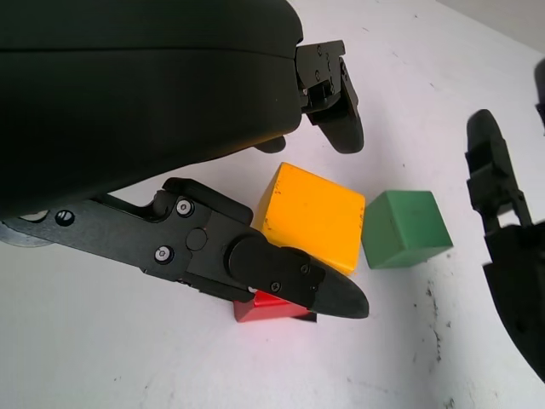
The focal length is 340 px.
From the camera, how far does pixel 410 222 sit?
0.261 m

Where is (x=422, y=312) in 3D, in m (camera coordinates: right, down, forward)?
(0.131, 0.096, 0.287)

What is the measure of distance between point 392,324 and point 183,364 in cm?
16.7

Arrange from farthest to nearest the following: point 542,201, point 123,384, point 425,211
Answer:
point 542,201, point 425,211, point 123,384

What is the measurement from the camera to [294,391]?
0.735 ft

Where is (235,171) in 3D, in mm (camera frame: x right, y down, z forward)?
(-29, -24, 269)

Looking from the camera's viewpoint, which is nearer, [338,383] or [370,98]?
[338,383]

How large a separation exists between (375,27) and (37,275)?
1.357 feet

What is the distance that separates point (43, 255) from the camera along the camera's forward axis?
20.2cm

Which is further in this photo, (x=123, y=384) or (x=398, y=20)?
(x=398, y=20)

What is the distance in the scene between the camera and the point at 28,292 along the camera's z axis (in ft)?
0.636

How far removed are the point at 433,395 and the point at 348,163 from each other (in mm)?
203

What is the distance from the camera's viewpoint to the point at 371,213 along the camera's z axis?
0.278 metres

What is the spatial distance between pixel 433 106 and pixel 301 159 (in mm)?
193

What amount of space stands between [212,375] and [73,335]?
0.087 meters

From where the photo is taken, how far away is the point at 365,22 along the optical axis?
1.290ft

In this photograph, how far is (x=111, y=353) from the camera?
7.79 inches

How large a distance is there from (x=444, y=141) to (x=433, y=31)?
0.569 feet

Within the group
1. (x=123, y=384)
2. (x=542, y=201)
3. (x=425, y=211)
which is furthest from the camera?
(x=542, y=201)

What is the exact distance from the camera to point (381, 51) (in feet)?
1.254

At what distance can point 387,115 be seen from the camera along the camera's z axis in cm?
34.9

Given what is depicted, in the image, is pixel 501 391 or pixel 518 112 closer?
pixel 501 391

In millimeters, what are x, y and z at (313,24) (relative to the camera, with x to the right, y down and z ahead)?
(46, -194, 364)
